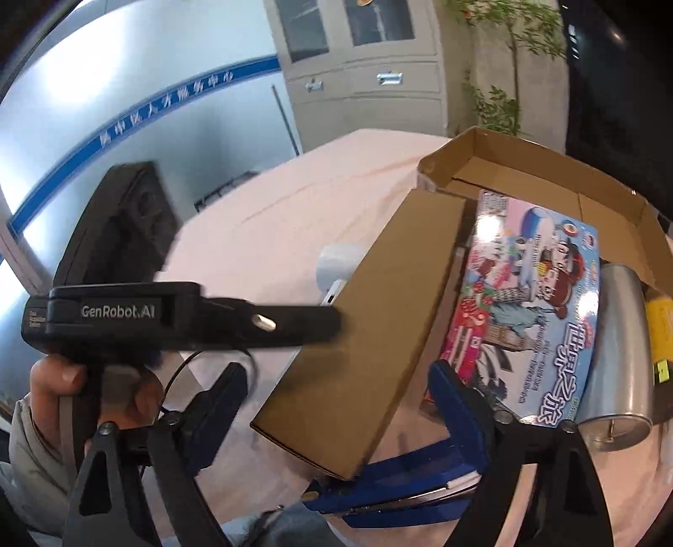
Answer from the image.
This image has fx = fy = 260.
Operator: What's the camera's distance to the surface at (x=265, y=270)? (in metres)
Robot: 0.424 m
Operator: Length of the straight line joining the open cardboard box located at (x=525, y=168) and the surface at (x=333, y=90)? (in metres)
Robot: 1.000 m
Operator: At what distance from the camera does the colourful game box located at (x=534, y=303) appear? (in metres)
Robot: 0.183 m
